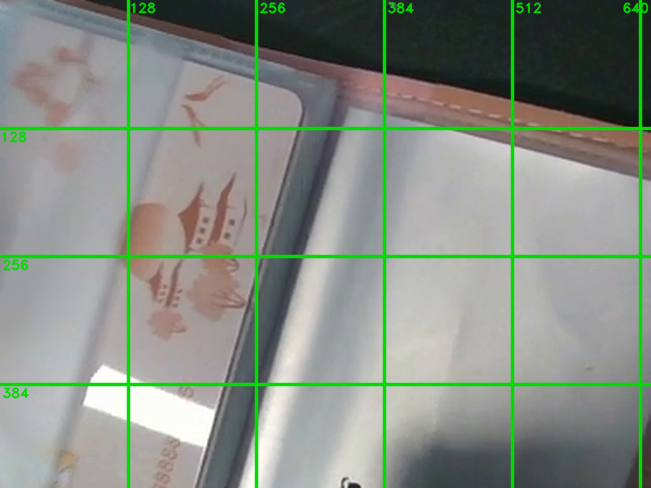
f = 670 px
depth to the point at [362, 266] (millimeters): 105
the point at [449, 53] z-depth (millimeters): 106
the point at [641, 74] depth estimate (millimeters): 91
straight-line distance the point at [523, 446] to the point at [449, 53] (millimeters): 60
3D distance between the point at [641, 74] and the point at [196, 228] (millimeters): 71
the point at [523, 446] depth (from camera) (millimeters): 87
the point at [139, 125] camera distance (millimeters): 116
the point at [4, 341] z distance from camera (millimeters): 129
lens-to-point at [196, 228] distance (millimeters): 110
